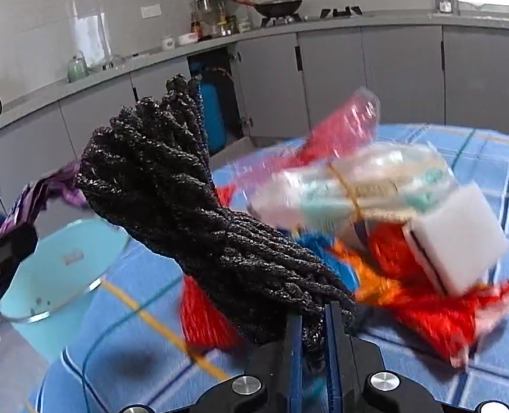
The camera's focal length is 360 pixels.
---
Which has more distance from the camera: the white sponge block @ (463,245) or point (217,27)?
Point (217,27).
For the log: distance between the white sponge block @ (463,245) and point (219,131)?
Roughly 2186 millimetres.
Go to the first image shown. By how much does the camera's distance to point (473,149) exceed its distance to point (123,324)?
Roughly 162 millimetres.
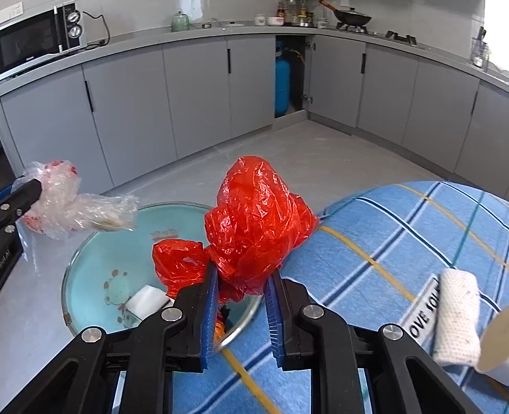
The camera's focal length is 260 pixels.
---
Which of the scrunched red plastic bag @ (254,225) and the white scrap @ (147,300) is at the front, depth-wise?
The scrunched red plastic bag.
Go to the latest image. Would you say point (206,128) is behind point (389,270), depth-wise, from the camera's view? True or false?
True.
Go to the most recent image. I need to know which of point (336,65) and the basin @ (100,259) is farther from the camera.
Point (336,65).
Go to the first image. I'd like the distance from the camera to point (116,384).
Roughly 210 millimetres.
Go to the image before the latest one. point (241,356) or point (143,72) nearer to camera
Point (241,356).
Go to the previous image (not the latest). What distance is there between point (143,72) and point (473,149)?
Roughly 1580 millimetres.
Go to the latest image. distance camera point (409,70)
Roughly 1301 millimetres.
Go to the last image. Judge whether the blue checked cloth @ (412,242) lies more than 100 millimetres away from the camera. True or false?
True.
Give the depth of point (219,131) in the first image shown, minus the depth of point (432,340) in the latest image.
2114 millimetres.
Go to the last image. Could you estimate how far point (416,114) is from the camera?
Roughly 1417 millimetres.
